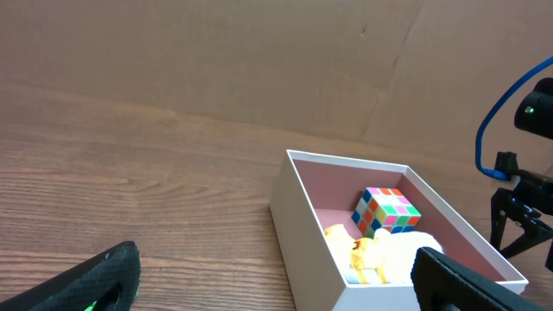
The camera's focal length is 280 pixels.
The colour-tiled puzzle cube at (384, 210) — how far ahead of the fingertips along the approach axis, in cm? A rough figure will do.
About 21 cm
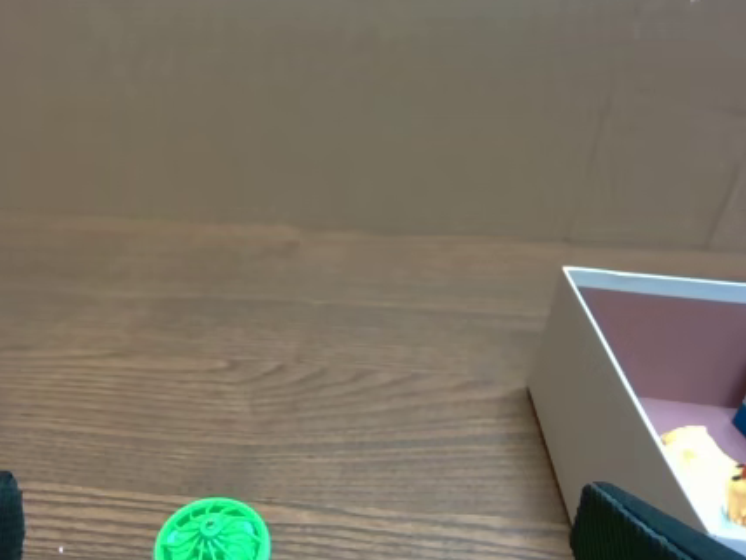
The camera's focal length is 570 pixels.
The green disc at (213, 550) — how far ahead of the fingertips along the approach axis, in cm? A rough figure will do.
About 10 cm
